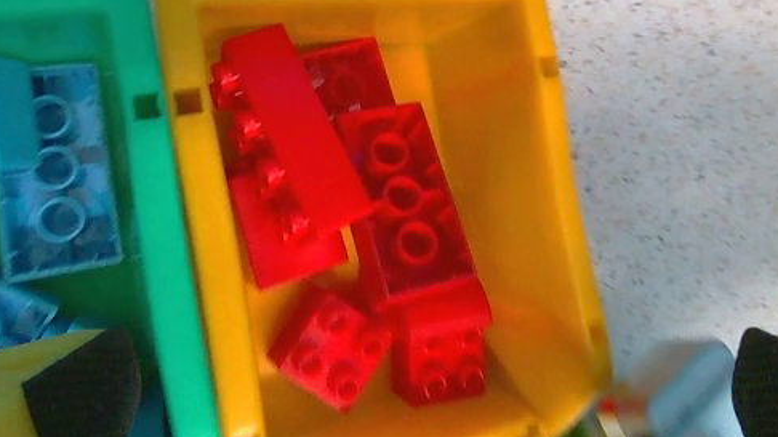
Seen from the wrist camera, the light blue bricks at 44,176 is offset from the fingertips by twelve centimetres left.
Of the two candidates, the green bin at 164,236 and the orange bin at 559,200, the one nearest the TCP is the green bin.
Looking down the gripper's axis, the fingertips are behind the light blue bricks at 44,176 by nine centimetres.
